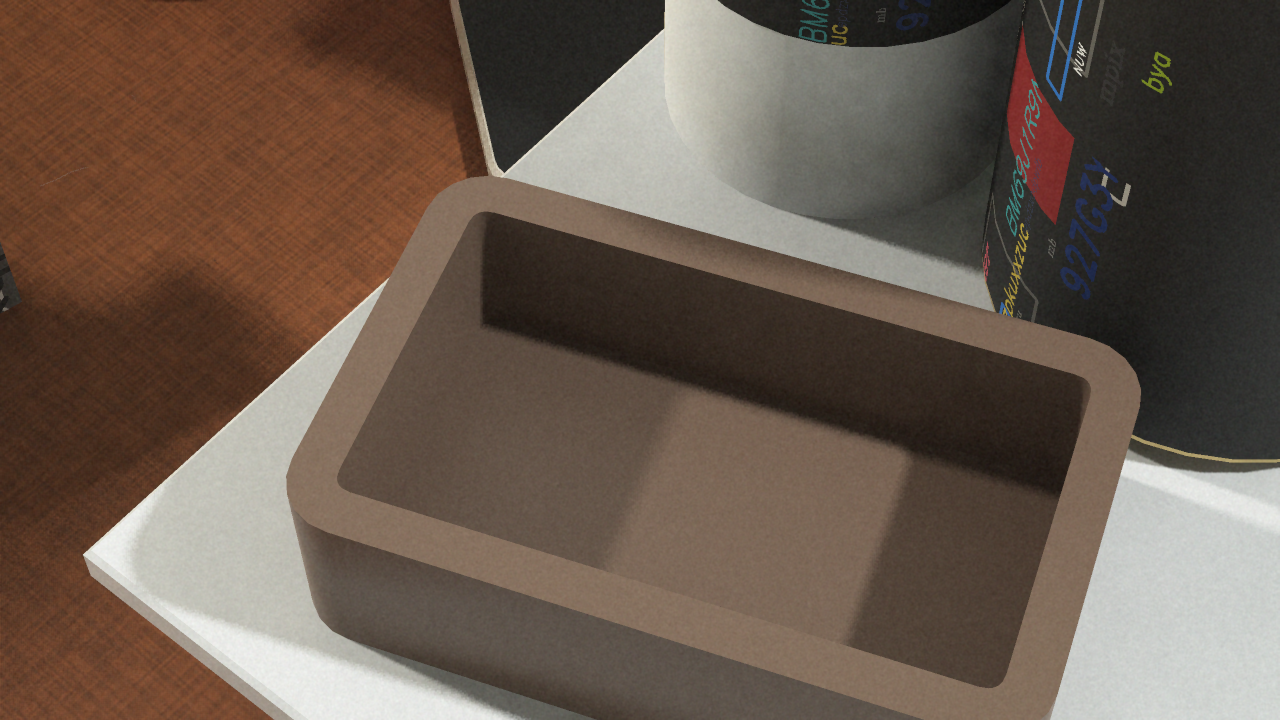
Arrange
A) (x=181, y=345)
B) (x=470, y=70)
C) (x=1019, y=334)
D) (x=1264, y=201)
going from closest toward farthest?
(x=1264, y=201), (x=1019, y=334), (x=181, y=345), (x=470, y=70)

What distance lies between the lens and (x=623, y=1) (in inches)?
25.35

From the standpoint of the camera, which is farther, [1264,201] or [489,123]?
[489,123]

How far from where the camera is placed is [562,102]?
622mm

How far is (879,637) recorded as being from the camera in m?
0.326

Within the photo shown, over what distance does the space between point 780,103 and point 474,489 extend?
0.076 m

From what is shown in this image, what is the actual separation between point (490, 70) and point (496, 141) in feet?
0.085

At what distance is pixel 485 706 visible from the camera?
324 millimetres

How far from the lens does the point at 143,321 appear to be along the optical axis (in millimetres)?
591

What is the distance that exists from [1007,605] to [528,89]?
1.067ft

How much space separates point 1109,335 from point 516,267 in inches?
3.46

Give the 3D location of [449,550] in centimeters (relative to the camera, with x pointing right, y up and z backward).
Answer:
(-2.5, -2.5, -30.5)

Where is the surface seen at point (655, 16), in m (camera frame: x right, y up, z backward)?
(0.004, 0.095, -0.640)

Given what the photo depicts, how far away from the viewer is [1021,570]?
0.333m

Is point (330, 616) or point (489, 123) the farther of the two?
point (489, 123)

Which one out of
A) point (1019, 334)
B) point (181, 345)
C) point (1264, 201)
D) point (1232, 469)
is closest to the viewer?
point (1264, 201)

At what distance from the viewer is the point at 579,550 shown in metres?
0.335

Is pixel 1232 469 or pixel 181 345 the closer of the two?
pixel 1232 469

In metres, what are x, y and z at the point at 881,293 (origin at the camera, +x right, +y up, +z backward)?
(0.034, 0.009, -0.330)

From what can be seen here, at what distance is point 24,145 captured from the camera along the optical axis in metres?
0.626

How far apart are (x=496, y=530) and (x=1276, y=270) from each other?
4.55 inches

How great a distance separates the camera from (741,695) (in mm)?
302

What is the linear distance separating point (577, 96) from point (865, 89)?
279 millimetres
